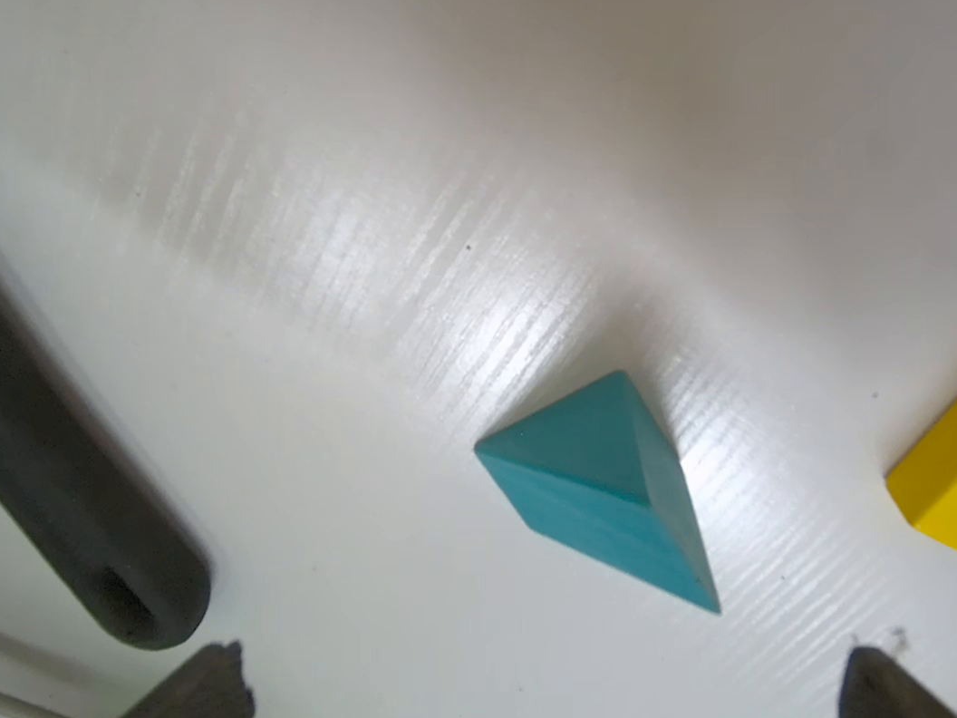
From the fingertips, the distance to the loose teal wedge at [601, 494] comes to 3.0 cm.
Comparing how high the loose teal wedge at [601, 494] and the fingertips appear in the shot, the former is higher.
